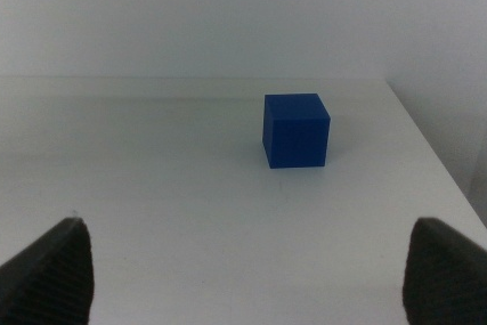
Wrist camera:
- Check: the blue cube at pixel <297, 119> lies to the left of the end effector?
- No
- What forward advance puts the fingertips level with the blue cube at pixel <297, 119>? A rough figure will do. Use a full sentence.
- Along the gripper's pointing direction, the blue cube at pixel <297, 119> lies ahead of the fingertips by 32 centimetres.
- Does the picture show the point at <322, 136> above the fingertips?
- Yes.
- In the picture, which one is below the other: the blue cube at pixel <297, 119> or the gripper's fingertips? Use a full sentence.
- The gripper's fingertips appear below the blue cube at pixel <297, 119> in the picture.
